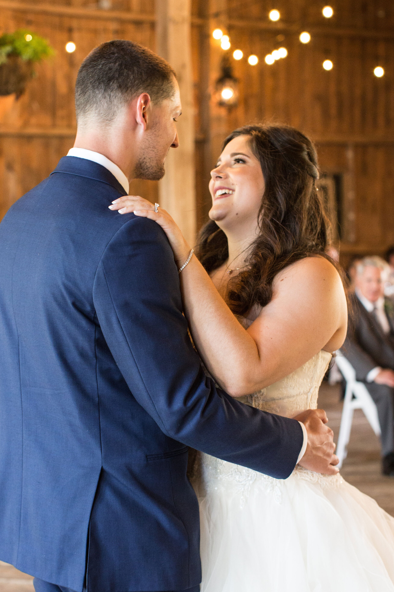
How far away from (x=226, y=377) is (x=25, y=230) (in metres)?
0.49

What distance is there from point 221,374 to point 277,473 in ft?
0.76

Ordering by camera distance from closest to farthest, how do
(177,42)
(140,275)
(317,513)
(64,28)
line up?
(140,275) < (317,513) < (177,42) < (64,28)

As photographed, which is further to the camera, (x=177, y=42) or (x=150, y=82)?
(x=177, y=42)

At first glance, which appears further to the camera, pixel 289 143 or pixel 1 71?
pixel 1 71

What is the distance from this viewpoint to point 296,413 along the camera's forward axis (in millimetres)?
1783

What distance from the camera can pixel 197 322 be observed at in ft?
4.78

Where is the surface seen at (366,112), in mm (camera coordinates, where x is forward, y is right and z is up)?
(11103, 2524, 2734)

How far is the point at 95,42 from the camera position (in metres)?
9.60

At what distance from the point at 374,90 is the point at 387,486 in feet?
26.4

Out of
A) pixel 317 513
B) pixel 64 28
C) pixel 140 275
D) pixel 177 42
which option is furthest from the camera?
pixel 64 28

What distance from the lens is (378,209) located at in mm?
11207

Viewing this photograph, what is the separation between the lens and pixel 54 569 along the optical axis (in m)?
1.37

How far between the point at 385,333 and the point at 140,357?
4.16m

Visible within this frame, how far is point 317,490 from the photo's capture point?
1.72 meters

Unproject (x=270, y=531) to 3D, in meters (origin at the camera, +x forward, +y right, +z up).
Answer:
(1.65, 0.17, -0.53)

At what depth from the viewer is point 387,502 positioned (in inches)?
165

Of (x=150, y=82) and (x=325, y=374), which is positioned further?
(x=325, y=374)

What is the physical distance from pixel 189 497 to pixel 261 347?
14.0 inches

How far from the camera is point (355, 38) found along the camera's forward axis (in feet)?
36.1

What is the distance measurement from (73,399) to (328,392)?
668cm

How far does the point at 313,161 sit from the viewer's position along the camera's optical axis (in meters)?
1.98

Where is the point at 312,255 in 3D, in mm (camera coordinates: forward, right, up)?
(1809, 282, 98)
